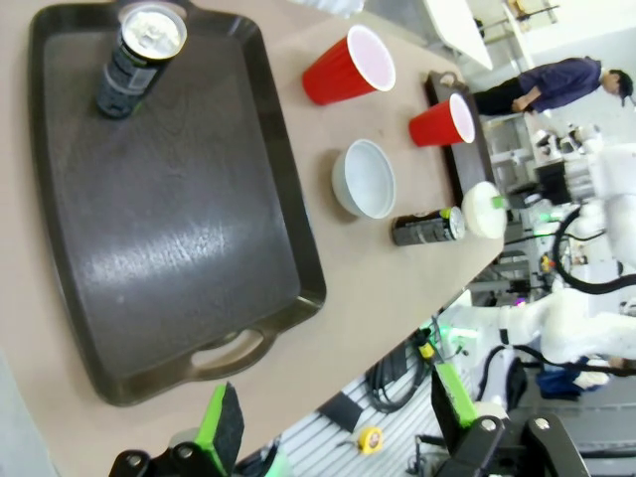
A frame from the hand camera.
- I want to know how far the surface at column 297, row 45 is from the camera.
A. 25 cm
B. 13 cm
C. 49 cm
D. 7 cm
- C
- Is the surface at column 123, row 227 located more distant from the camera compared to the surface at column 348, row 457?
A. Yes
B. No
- B
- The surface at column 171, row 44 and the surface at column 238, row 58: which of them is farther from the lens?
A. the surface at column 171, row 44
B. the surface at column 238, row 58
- B
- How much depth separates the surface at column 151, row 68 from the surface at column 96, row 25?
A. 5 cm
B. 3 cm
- A
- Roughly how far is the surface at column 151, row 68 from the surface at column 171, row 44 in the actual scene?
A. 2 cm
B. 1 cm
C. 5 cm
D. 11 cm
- A
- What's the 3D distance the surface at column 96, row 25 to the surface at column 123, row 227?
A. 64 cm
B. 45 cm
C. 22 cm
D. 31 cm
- C
